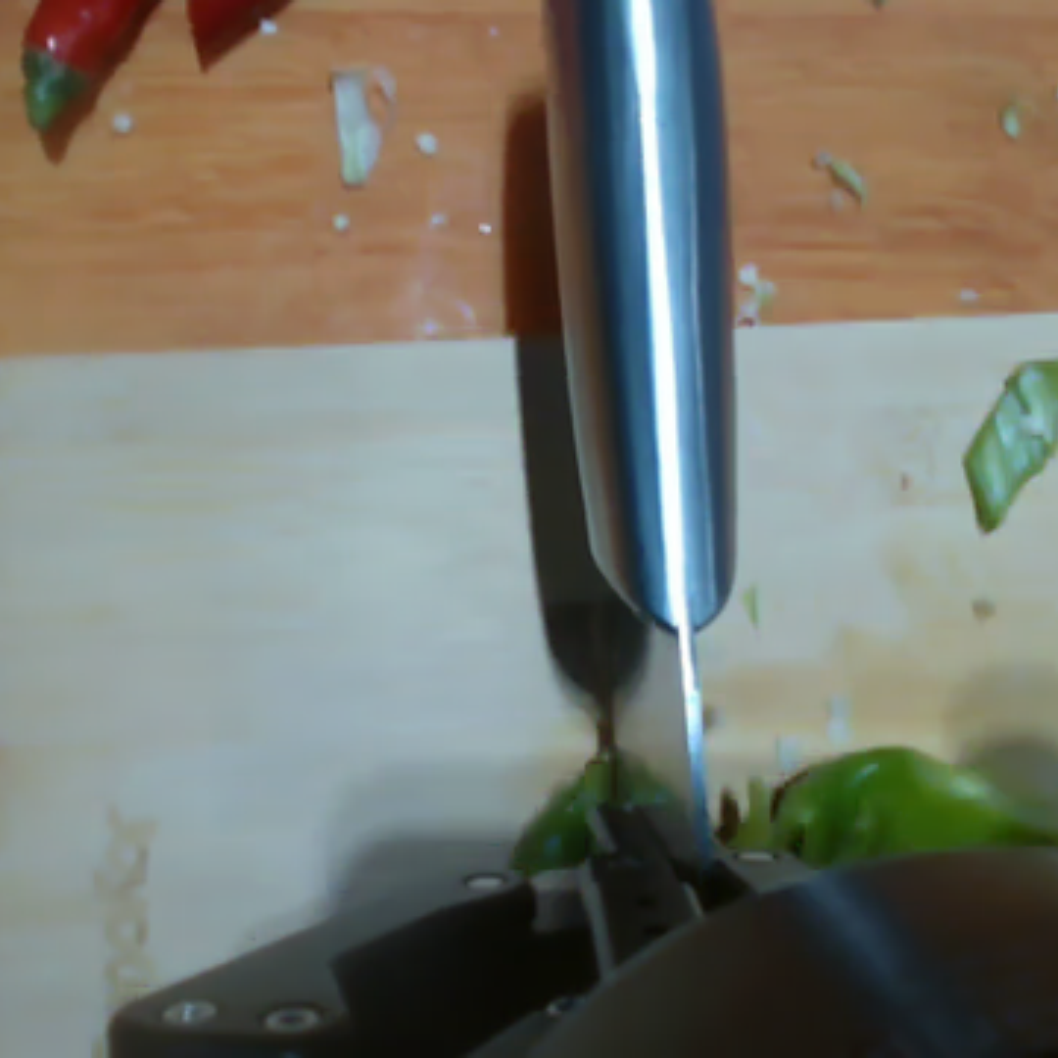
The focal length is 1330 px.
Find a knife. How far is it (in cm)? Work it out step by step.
Location: (636, 77)
Endpoints: (573, 431), (732, 423)
Size in pixels = √((732 - 573)² + (431 - 423)²) = 159 px
Actual size ≈ 2.1 cm
Depth = focal length · actual size / size in pixels = 1330 · 2.1 / 159 = 17.6 cm
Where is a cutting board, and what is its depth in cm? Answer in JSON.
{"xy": [289, 730], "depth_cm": 24.7}
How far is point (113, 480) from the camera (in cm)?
25.1
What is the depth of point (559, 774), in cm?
24.5
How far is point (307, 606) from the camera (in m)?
0.249
